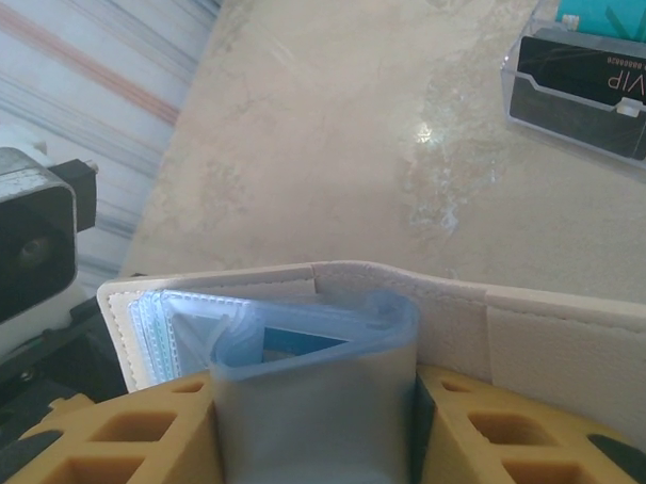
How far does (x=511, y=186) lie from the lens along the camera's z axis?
293 mm

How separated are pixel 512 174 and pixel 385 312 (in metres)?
0.245

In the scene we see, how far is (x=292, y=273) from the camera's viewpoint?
10.0cm

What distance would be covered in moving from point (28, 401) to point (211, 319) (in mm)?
71

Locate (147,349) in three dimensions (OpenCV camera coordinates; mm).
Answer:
(-46, 28, 110)

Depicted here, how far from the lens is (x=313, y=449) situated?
0.246 ft

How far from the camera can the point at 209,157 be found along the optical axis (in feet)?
1.941

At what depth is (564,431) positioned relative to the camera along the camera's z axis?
2.57 inches

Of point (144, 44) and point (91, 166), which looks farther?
point (144, 44)

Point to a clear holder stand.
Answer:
[517,74]

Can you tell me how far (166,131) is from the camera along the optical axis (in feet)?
2.487

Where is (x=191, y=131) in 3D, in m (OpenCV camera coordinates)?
(-0.209, -0.175, 0.659)

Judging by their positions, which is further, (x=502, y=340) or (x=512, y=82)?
(x=512, y=82)

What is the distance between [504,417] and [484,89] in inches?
12.41

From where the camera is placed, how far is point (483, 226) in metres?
0.296

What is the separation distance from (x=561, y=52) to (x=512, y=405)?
0.248 m

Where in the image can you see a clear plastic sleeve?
(312, 397)

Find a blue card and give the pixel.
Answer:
(302, 345)

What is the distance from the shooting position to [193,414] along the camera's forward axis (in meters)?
0.070

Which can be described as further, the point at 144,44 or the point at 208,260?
the point at 144,44
